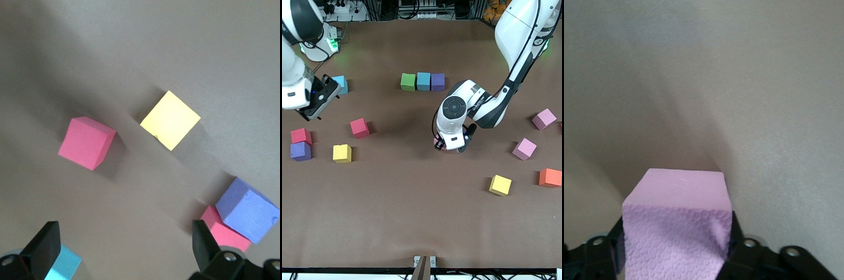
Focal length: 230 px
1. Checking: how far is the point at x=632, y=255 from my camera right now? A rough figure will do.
Estimated at 12 cm.
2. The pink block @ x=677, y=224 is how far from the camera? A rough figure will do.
I'd estimate 12 cm.
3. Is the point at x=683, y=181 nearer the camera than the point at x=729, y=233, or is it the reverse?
The closer one is the point at x=729, y=233.
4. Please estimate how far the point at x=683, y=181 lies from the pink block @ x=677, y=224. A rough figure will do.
The distance is about 4 cm.
